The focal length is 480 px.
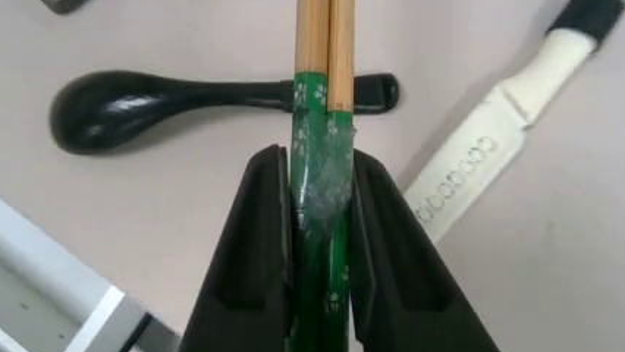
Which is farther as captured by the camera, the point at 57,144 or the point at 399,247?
the point at 57,144

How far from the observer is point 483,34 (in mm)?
264

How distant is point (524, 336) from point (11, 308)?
55.2cm

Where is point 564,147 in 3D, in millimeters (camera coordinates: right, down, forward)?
(128, -15, 254)

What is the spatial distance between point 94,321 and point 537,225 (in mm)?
433

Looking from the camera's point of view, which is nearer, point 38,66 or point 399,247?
point 399,247

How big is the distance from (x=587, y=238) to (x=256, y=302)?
217 millimetres

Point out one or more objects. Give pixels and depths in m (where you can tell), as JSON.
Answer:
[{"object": "black spoon", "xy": [184, 107], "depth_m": 0.221}, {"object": "black band", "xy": [587, 13]}]

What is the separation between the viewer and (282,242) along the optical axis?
3.68 inches

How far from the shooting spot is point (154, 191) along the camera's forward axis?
0.760ft

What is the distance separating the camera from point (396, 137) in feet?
0.81

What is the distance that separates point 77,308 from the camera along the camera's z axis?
61.2 cm

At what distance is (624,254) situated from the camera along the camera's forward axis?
24.5 centimetres

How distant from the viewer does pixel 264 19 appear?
0.841ft

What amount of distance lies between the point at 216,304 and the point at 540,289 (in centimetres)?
20.4

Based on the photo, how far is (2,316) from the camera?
0.51 m

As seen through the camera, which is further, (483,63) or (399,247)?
(483,63)

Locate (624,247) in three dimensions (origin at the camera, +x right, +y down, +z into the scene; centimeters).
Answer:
(15.2, 3.5, 24.6)
